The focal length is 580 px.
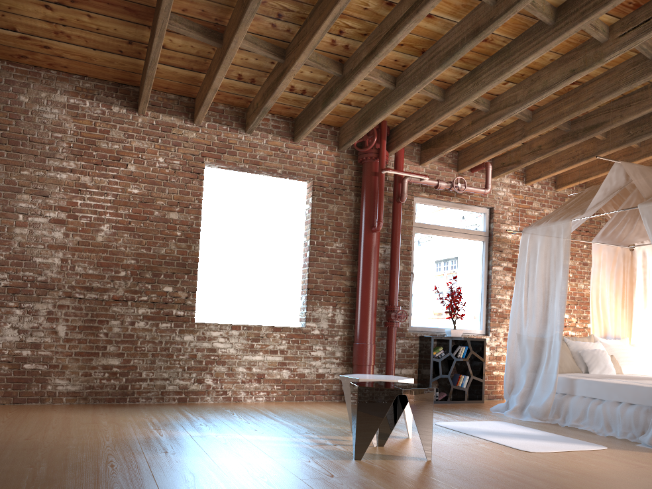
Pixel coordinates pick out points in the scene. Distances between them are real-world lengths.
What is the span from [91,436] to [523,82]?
511 cm

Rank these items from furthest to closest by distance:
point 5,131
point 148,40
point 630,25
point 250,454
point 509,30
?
point 5,131 → point 148,40 → point 509,30 → point 630,25 → point 250,454

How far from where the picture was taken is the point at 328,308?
7078 millimetres

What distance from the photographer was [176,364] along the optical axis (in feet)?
20.8

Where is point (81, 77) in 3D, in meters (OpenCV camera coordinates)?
(-2.54, -1.72, 6.37)

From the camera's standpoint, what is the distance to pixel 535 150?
7.44m

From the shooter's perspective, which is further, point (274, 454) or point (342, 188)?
point (342, 188)

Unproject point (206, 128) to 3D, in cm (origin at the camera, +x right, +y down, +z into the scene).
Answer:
(-135, -130, 680)

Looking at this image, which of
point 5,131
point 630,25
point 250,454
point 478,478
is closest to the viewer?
point 478,478

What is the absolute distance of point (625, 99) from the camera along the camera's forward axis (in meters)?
6.21

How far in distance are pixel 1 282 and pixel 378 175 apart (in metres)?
4.14

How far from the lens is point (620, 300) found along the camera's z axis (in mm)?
7205

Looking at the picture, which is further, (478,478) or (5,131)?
(5,131)

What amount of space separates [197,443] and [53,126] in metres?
3.82

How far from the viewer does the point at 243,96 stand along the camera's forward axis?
666cm

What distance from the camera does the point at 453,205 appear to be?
801 cm

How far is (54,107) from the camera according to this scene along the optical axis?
6.24 m

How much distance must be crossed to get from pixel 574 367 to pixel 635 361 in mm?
983

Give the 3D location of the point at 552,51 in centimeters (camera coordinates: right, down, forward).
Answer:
(208, -177, 546)

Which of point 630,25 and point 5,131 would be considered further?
point 5,131

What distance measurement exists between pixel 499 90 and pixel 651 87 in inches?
58.8

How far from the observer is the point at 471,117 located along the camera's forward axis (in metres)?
6.80

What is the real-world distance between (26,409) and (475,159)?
5822mm
